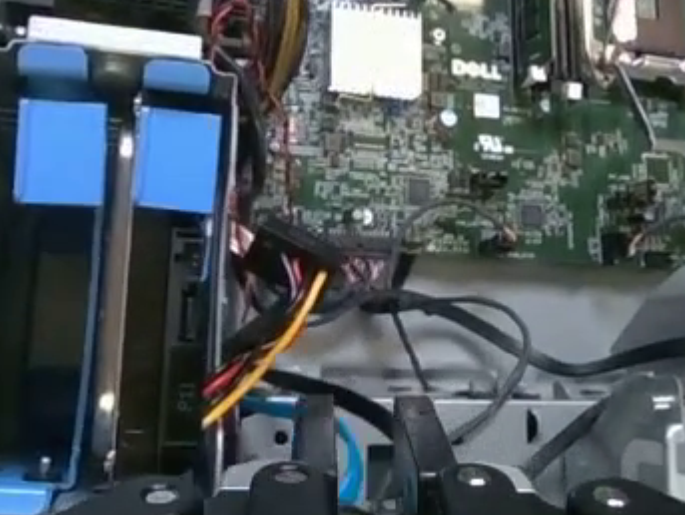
<question>The surface at (224, 150) is how far from the camera? Reply in plain English.</question>
<answer>Depth: 21.2 centimeters.</answer>
<question>Next: the surface at (390, 246) or the surface at (126, 172), which is closer to the camera? Reply in plain English.</question>
<answer>Pretty sure it's the surface at (126, 172).</answer>
<question>In this picture, how far from the camera is the motherboard near (508, 116)? Reply in plain English.</question>
<answer>Roughly 39.3 centimeters.</answer>
<question>Estimate the true distance between the motherboard near (508, 116) and the surface at (126, 172). Reply in plain English.</question>
<answer>Somewhere around 23.8 centimeters.</answer>
<question>Next: the surface at (668, 332) or the surface at (628, 100), which is closer to the camera? Reply in plain English.</question>
<answer>That's the surface at (668, 332).</answer>
<question>Could you estimate how far the surface at (556, 216) is from the camera? Reply in plain English.</question>
<answer>It's roughly 39.4 centimeters from the lens.</answer>
